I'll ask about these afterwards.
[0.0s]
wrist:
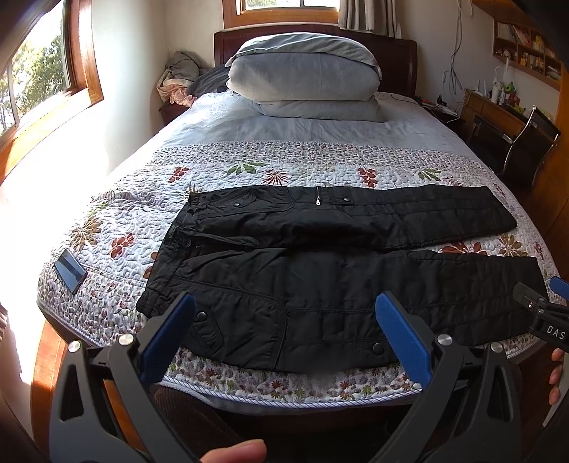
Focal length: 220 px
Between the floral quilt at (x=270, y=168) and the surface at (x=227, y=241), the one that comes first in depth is the surface at (x=227, y=241).
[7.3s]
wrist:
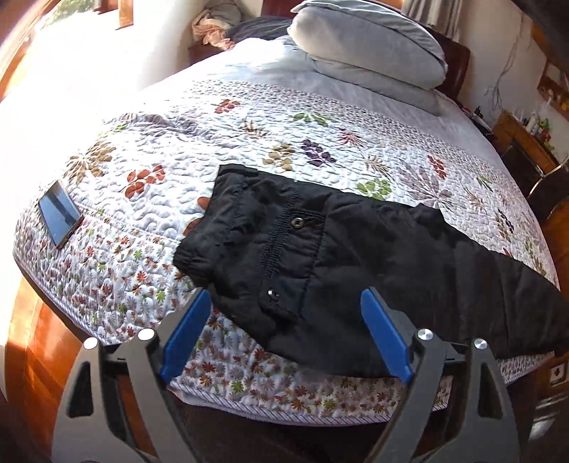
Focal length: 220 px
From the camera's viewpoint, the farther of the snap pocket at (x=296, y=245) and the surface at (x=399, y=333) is the snap pocket at (x=296, y=245).
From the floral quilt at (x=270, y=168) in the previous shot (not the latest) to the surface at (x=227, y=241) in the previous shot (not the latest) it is 33.8 cm.
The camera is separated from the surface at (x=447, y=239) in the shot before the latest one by 39.6 cm.
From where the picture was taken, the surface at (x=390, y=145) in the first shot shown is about 75.1 cm away.
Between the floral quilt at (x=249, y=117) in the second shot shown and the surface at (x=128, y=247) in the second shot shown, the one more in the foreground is the surface at (x=128, y=247) in the second shot shown.
